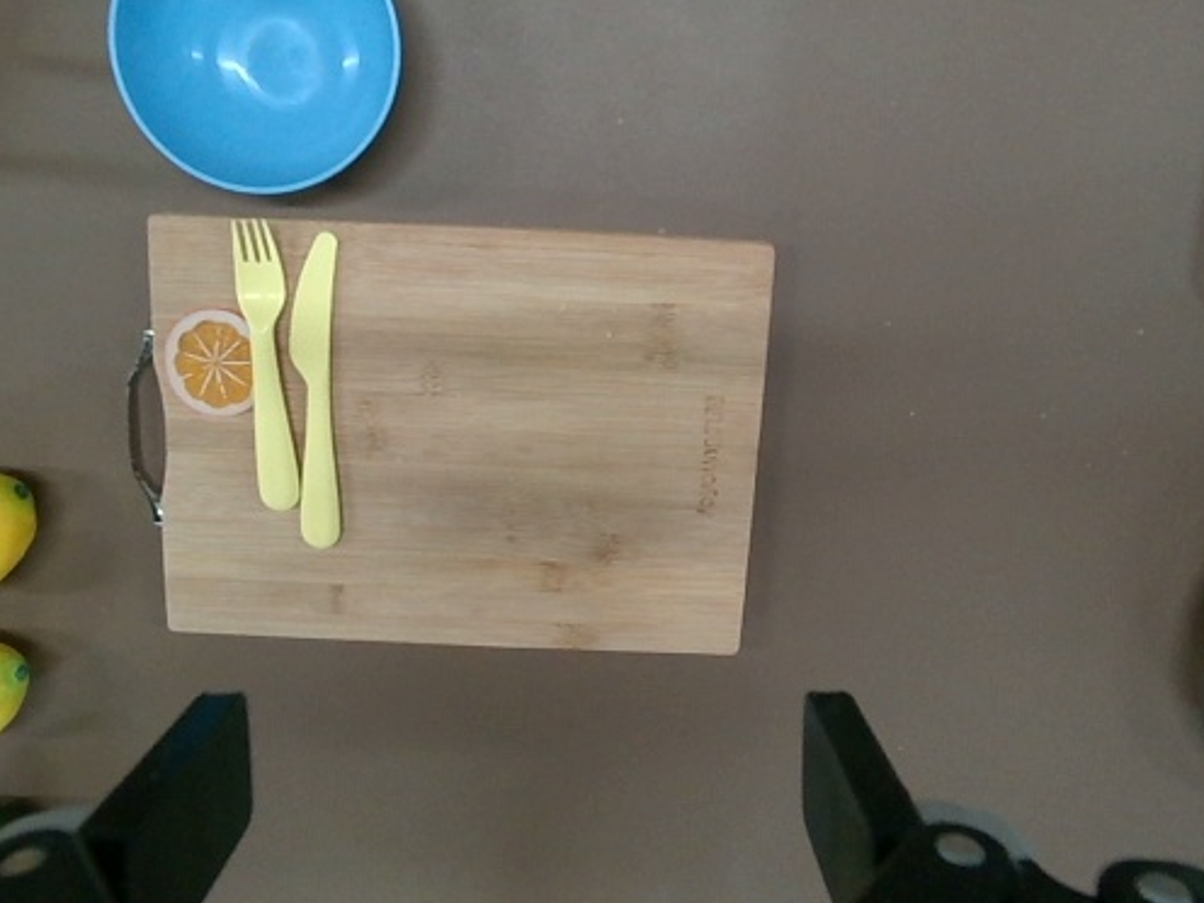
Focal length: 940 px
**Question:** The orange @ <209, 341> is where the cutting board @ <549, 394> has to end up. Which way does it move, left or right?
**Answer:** Left.

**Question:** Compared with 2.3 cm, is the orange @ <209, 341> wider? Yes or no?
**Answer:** Yes.

